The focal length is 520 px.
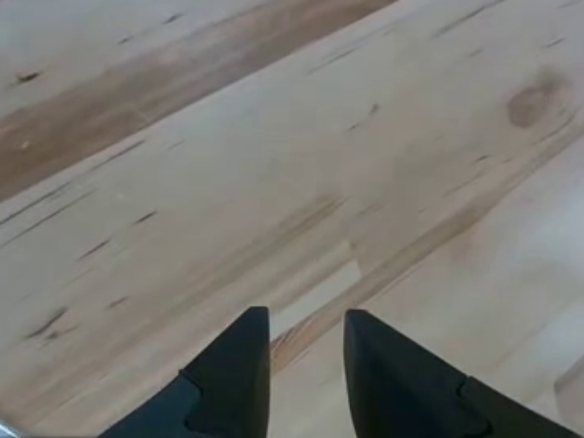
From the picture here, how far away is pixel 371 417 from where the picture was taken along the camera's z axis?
86 millimetres

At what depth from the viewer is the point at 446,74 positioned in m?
0.209

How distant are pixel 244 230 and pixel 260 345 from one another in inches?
3.83

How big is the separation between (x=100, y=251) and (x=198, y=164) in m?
0.041

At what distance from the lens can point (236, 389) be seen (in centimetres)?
6.8

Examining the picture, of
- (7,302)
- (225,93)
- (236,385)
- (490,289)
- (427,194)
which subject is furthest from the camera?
(490,289)

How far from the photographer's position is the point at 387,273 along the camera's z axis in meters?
0.215

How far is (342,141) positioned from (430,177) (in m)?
0.047

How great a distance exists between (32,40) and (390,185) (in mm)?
133

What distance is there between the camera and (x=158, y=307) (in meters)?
0.169

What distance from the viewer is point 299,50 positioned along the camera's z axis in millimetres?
176

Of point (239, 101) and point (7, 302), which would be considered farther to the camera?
point (239, 101)

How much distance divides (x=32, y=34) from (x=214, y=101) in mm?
54

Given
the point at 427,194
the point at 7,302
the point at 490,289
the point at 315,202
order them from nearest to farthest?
the point at 7,302 < the point at 315,202 < the point at 427,194 < the point at 490,289

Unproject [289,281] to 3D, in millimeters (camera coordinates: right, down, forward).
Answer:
(-1, 23, 193)

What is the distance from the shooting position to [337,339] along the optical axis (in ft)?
0.688

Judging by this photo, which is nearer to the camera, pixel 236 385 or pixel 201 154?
pixel 236 385

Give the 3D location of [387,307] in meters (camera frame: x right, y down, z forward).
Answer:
(0.040, 0.037, 0.219)

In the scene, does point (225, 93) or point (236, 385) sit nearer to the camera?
point (236, 385)

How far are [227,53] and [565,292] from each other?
0.731ft

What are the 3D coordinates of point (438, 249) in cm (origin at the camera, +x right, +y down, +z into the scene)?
(6.3, 1.3, 22.7)

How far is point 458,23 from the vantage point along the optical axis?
0.676 feet

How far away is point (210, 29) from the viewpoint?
0.524ft
